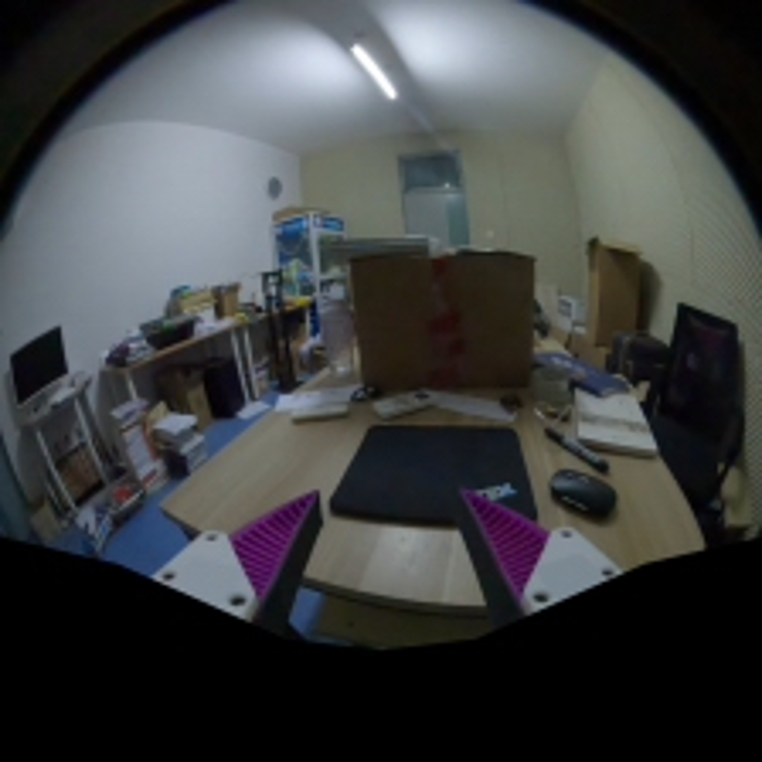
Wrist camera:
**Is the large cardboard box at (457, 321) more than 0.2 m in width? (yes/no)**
yes

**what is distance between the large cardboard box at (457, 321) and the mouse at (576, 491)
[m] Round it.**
roughly 0.43 m

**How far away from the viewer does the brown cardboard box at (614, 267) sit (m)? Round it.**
roughly 1.47 m

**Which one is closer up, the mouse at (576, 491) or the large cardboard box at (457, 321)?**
the mouse

